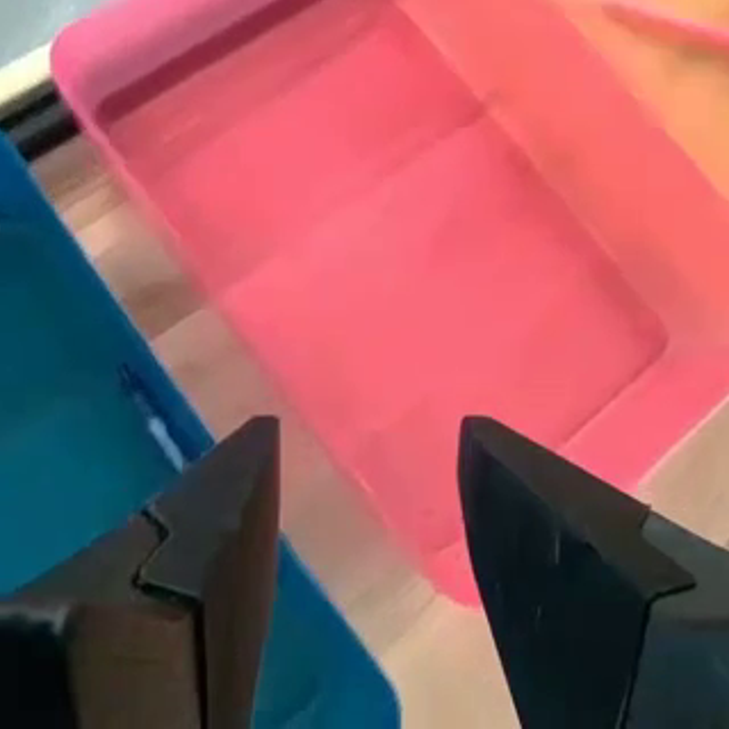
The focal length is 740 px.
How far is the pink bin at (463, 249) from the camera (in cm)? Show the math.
Real span ≈ 18.7 cm
Edges: (246, 338), (599, 62)
Span in the image = √((599 - 246)² + (338 - 62)²) = 448 px
Depth = focal length × real span / span in the image = 740 × 18.7 / 448 = 30.9 cm
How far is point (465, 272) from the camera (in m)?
0.339
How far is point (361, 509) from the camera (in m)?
0.307
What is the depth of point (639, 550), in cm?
6.7
